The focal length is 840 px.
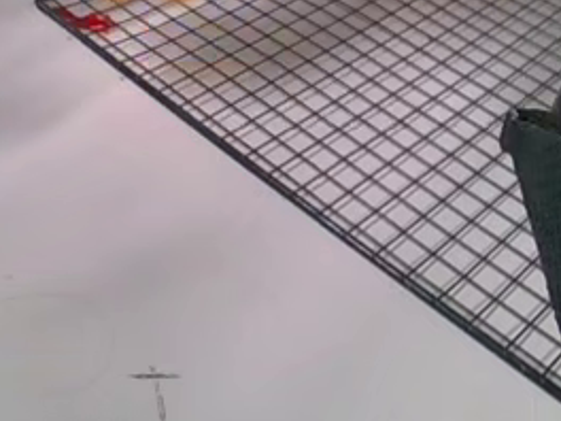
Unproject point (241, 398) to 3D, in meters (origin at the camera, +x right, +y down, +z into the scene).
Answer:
(-0.013, 0.055, 0.260)

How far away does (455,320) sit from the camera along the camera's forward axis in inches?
11.64

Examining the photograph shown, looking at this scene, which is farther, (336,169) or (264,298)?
(336,169)

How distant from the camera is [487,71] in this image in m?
0.400

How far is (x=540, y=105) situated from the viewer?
38.3cm

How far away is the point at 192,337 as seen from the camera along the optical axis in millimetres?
271

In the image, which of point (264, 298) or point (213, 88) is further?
point (213, 88)

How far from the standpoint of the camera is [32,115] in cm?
32.9

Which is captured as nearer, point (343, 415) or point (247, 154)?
point (343, 415)

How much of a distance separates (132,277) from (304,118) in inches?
4.38

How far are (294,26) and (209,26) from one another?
41 millimetres

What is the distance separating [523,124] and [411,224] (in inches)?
8.71

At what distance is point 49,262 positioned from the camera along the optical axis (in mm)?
280

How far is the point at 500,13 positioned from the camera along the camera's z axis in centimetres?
43.5

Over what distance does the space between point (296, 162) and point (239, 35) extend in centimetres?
8.6

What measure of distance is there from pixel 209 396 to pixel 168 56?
169 mm

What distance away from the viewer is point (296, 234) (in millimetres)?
310

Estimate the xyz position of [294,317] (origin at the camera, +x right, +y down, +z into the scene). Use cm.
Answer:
(0.4, 3.4, 28.5)

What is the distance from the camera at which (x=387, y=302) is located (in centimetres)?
29.6

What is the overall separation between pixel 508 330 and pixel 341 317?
0.179ft

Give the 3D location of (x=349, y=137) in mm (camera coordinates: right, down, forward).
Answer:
(27, -31, 351)
